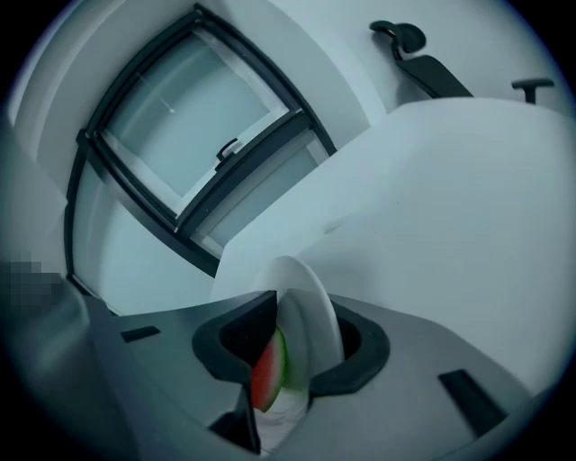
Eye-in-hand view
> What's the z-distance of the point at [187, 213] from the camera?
56.5 cm
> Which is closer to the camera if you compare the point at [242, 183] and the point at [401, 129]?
The point at [401, 129]
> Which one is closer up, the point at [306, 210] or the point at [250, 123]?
The point at [306, 210]
